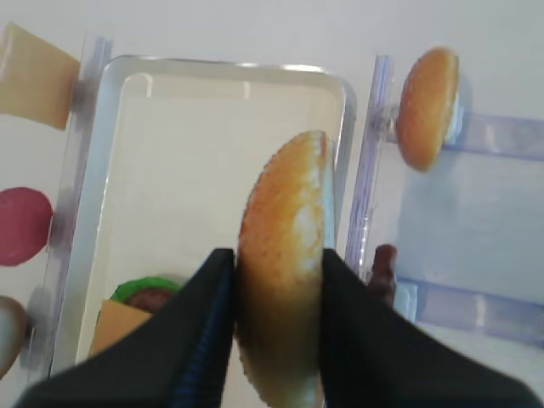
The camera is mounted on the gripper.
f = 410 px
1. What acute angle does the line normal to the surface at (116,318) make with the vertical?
6°.
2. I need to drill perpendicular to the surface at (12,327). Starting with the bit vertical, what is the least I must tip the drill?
90°.
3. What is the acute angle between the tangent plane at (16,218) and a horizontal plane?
85°.
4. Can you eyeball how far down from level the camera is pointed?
73°.
